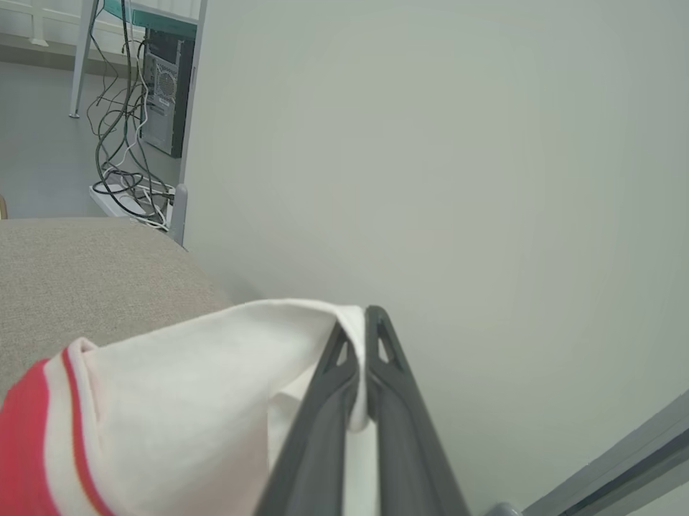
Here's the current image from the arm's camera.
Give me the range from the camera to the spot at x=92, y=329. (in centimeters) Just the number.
32.2
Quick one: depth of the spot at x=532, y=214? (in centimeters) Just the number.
32.8
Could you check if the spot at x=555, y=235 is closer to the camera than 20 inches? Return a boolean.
True
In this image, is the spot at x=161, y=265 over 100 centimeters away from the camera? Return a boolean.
False
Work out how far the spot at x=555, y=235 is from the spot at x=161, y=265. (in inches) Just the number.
17.1
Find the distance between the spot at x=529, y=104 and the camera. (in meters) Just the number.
0.319
